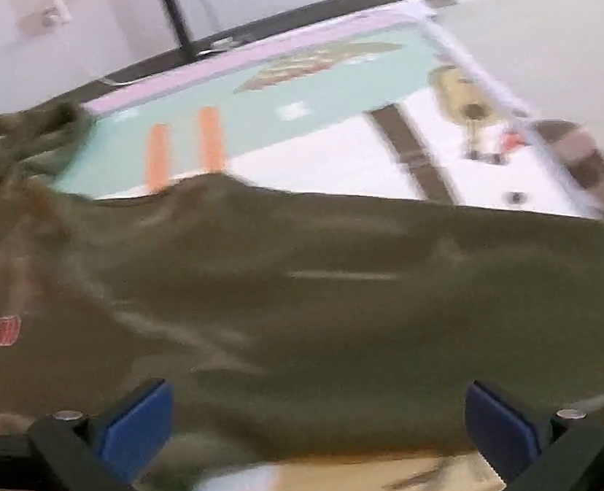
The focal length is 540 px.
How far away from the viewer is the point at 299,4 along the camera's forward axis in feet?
4.935

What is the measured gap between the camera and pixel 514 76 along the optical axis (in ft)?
4.329

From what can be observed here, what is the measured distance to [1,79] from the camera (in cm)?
138.5

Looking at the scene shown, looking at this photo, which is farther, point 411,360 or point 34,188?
point 34,188

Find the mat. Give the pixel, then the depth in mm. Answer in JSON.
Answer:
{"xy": [327, 102], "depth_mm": 573}

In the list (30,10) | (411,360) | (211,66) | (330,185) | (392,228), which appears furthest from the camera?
(30,10)

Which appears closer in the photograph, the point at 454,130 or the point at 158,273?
the point at 158,273

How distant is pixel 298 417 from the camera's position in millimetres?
320

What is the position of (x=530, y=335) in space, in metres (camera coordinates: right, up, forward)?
(0.152, -0.060, 0.337)

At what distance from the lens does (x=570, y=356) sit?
1.056ft

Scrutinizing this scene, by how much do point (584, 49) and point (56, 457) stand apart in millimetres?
1655

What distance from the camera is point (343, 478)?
314 millimetres

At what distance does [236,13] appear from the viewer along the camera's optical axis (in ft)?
4.860

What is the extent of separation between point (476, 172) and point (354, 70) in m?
0.232

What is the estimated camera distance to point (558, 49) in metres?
1.369

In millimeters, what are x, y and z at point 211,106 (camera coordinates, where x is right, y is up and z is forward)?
(-108, 165, 625)

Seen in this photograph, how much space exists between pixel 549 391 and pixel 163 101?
1.828ft

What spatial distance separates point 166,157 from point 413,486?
1.372ft
